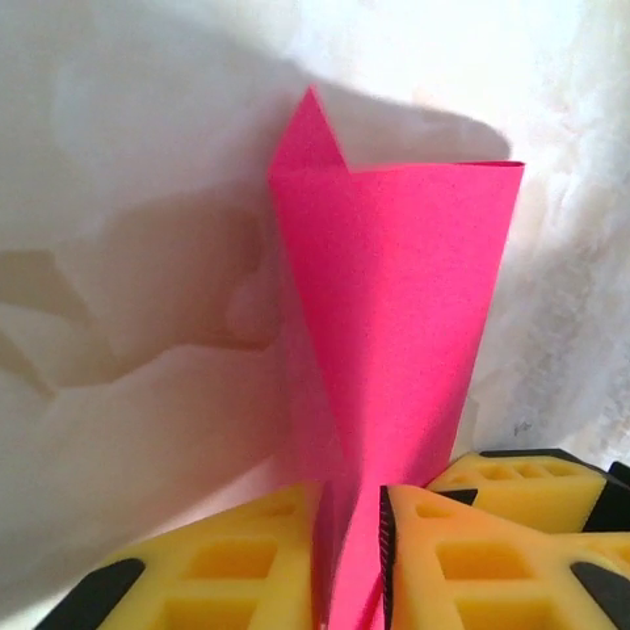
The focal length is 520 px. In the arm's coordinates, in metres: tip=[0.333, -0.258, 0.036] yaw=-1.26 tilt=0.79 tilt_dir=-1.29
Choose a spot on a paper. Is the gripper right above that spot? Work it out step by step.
Paper: at (393, 248)
Going straight down, the gripper lands at: (284, 451)
Offset right in the image ≈ 0.022 m
Offset up in the image ≈ 0.040 m
Image right, in the arm's axes = (cos(yaw), sin(yaw)) = (cos(-1.26), sin(-1.26)) = (0.306, -0.952)
Image up, in the arm's axes = (-sin(yaw), cos(yaw)) = (0.952, 0.306)
Move = offset right × image right + offset up × image up = 0.022 × (0.306, -0.952) + 0.040 × (0.952, 0.306) = (0.045, -0.009) m
New position = tip + move = (0.333, -0.258) + (0.045, -0.009) = (0.378, -0.267) m
Length of the move = √(0.045² + (-0.009)²) = 0.046 m
Lined up (within 0.02 m)? 0.046 ≥ 0.02, so no
